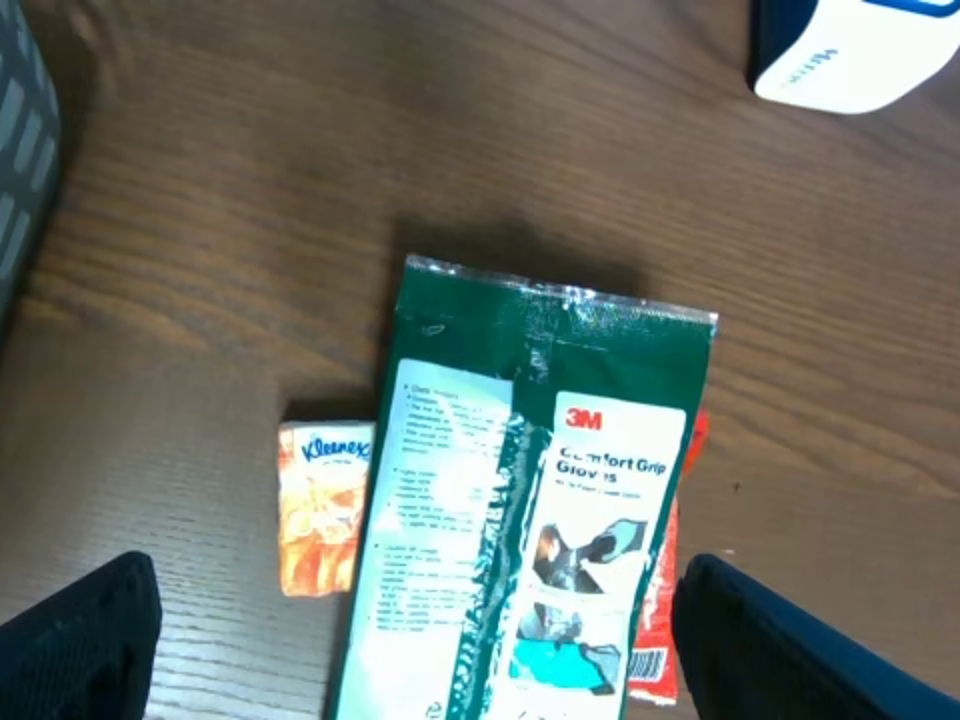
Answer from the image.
Q1. Should the end effector go left or right so it's aligned with the packet at [547, 383]?
(A) left
(B) right
A1. (B)

Q2. Along the approach direction, how far must the gripper still advance to reach the packet at [547, 383]?
(A) 14.2 in
(B) 7.0 in
(C) 28.8 in
A2. (B)

